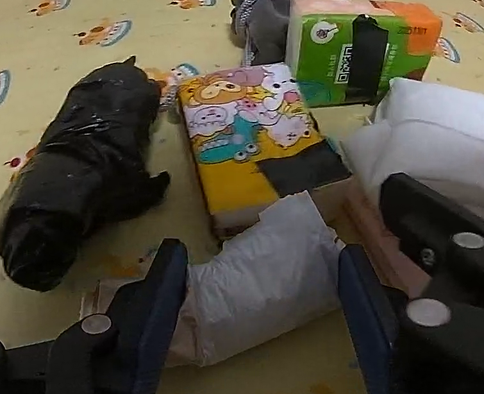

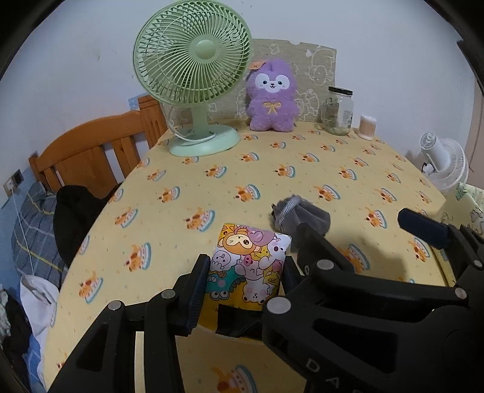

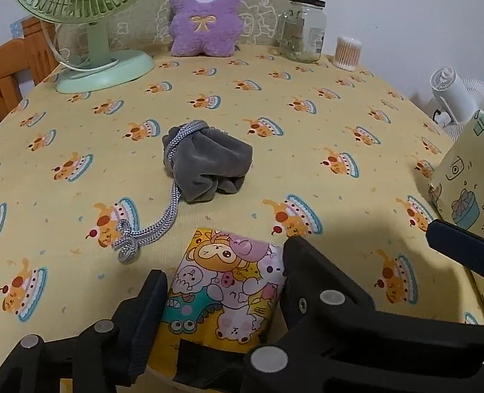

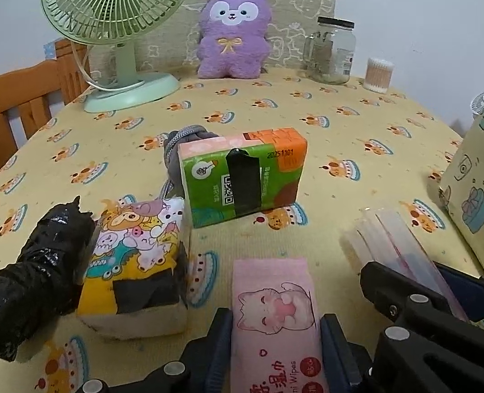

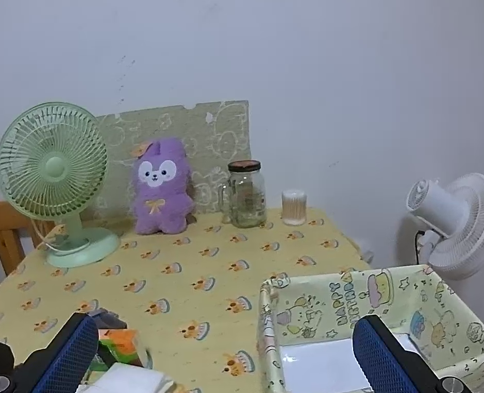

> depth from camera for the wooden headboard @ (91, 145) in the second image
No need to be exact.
513 millimeters from the camera.
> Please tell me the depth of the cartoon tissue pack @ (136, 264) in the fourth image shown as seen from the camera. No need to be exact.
120 millimeters.
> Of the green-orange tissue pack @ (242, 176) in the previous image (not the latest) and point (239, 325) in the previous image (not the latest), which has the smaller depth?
Closer: point (239, 325) in the previous image (not the latest)
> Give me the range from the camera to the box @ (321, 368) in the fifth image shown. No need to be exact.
Around 288 millimeters.
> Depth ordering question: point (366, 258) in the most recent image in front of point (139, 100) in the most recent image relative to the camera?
No
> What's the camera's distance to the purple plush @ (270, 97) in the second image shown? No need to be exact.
Its depth is about 406 millimeters.
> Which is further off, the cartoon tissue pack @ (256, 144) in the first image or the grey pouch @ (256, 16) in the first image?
The grey pouch is farther.
